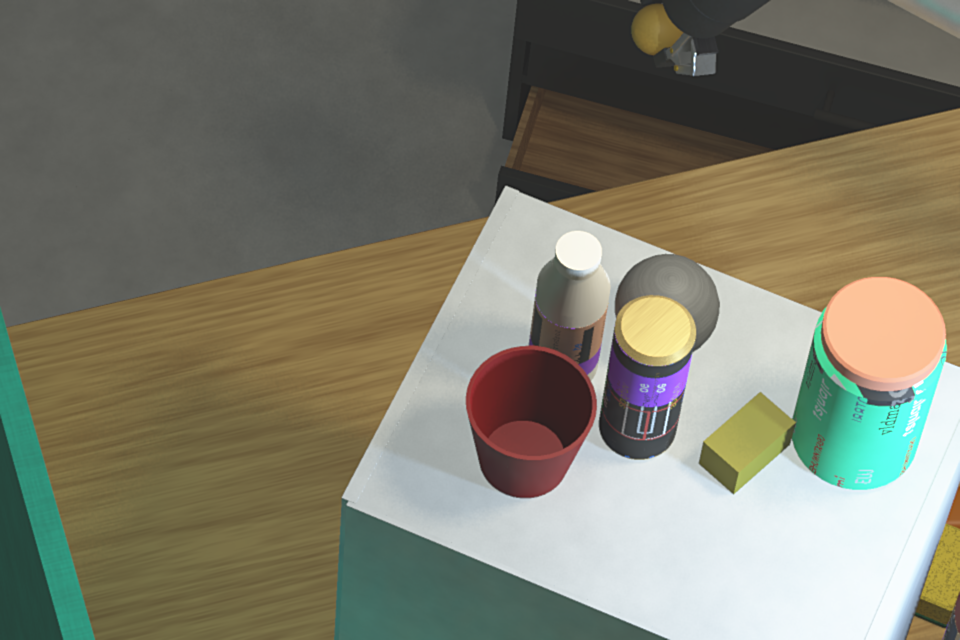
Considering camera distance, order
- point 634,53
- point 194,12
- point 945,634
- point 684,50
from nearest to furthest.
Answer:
point 945,634 < point 684,50 < point 634,53 < point 194,12

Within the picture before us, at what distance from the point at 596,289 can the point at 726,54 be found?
1342 millimetres

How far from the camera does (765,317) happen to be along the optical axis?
2667mm

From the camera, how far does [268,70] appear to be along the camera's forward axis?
170.20 inches

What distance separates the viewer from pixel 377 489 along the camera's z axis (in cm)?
258.0

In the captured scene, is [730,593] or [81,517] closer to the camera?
[730,593]

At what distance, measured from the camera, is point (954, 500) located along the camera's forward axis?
9.998 feet

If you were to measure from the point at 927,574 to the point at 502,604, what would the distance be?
1.415 feet

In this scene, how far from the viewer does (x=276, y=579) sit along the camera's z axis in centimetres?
300.1

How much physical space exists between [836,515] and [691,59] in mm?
626

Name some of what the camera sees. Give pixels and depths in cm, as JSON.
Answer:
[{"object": "can", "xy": [646, 377], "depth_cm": 250.5}, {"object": "block", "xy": [746, 443], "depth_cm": 257.9}]

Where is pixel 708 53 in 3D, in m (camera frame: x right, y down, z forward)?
(0.184, -0.214, 3.105)

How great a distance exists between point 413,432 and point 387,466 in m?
0.032

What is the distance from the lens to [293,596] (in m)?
2.994

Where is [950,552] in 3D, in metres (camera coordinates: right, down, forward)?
(0.366, 0.181, 3.008)

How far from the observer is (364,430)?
3.074 metres

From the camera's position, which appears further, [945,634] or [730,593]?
[945,634]

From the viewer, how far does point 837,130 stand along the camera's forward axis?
4086 millimetres
